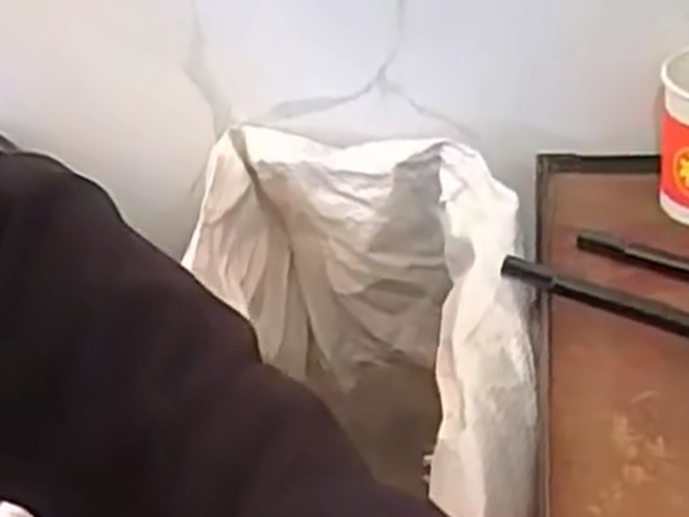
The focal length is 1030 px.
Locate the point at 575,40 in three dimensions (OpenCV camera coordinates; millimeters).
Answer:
(186, -175, 831)

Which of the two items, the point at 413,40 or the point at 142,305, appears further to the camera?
the point at 413,40

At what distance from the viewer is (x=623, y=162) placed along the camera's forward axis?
637 mm

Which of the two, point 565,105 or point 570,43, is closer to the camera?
point 570,43

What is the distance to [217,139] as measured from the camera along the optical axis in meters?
0.671

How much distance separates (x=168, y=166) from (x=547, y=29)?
0.324m

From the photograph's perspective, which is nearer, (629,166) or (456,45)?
(629,166)

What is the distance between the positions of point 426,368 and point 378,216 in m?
0.130

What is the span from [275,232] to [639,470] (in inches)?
12.28

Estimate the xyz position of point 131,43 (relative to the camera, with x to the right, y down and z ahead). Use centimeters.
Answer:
(-13.6, -13.7, 65.8)

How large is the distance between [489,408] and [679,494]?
0.106 m

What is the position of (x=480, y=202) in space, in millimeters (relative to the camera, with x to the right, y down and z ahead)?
(79, -32, 598)

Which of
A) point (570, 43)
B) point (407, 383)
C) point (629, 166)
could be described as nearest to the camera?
point (629, 166)

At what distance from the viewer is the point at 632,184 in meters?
0.634

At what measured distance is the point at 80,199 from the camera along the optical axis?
31.4cm

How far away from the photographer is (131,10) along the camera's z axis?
0.638m

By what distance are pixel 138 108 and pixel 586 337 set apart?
1.140 feet

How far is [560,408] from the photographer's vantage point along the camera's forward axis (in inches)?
18.84

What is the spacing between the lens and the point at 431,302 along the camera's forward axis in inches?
26.25

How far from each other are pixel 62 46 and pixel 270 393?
459 millimetres

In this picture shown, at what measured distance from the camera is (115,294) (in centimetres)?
28.7

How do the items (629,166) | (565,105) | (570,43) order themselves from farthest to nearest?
(565,105) > (570,43) > (629,166)

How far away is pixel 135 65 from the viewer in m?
0.673
